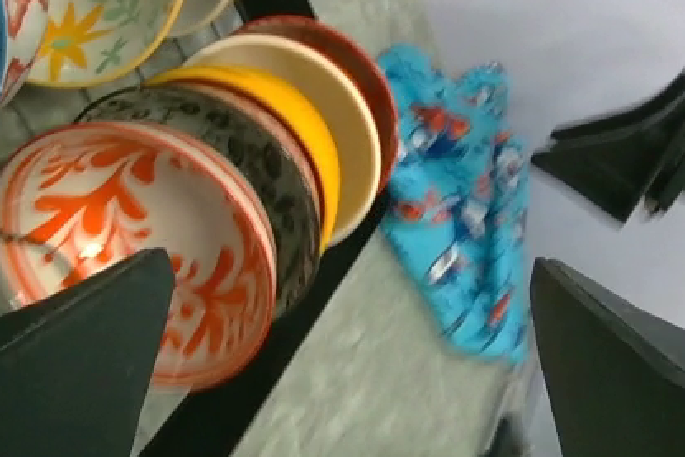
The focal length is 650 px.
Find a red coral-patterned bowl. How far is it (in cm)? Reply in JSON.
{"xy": [98, 192], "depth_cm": 27.6}
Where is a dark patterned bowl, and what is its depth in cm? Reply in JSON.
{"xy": [192, 109], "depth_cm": 24.3}
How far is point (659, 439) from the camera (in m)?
0.082
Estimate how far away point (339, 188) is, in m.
0.319
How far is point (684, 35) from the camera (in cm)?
68.2
